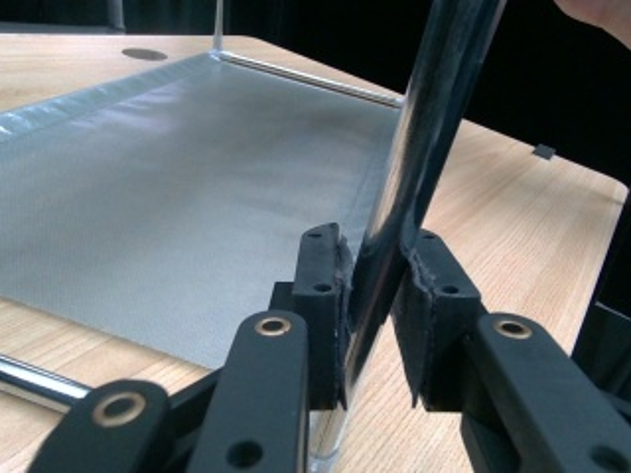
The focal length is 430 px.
Is the camera closer to the point at (225,231) than to the point at (460,48)? -> No
How far back from the lens is the chrome corner post at pixel (430,119)? (in centimeters) -> 7.1 centimetres
Would the point at (533,26) be farther from the viewpoint than the point at (180,138)? -> Yes
How far is the point at (353,34) from where the picture was taken? (in centimeters) -> 135.5 centimetres
Depth estimate for the point at (426,64), please. (in centimeters) -> 6.9 centimetres
For this image, determine the depth of the point at (316,131). (in centimeters) -> 40.7 centimetres
